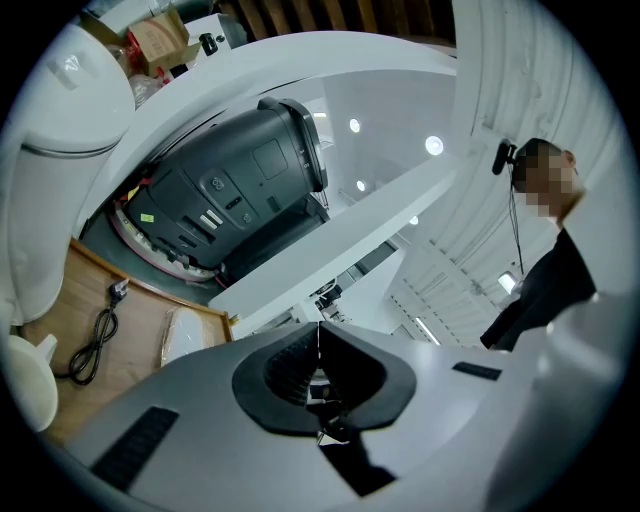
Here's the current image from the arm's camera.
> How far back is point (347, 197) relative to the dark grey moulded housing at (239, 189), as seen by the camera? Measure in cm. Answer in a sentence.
The camera's distance to point (347, 197) is greater than its distance to the dark grey moulded housing at (239, 189) by 520.8 cm.
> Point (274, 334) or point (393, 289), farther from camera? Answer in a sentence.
Looking at point (274, 334) and point (393, 289), the one further back is point (393, 289).
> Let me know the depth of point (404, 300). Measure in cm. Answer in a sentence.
The camera is separated from point (404, 300) by 381.9 cm.
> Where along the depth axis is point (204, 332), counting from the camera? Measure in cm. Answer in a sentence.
Point (204, 332) is at a depth of 29.1 cm.
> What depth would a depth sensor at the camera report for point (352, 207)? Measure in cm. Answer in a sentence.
In this image, the depth of point (352, 207) is roughly 88.5 cm.
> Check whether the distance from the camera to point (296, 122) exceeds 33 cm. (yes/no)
yes
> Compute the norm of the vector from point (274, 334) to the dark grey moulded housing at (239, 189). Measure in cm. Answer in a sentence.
The segment joining point (274, 334) and the dark grey moulded housing at (239, 189) has a length of 69.9 cm.
